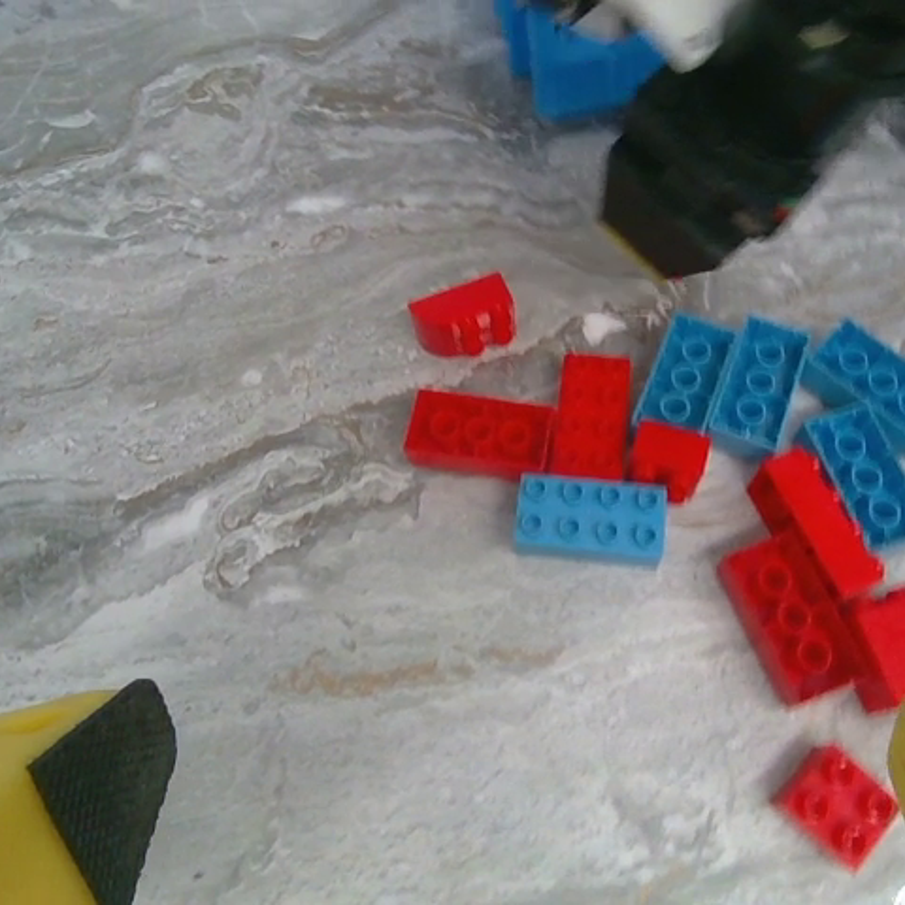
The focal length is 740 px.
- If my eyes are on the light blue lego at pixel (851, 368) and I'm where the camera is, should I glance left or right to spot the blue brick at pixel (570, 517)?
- Left.
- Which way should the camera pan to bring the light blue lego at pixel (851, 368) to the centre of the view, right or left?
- Right.
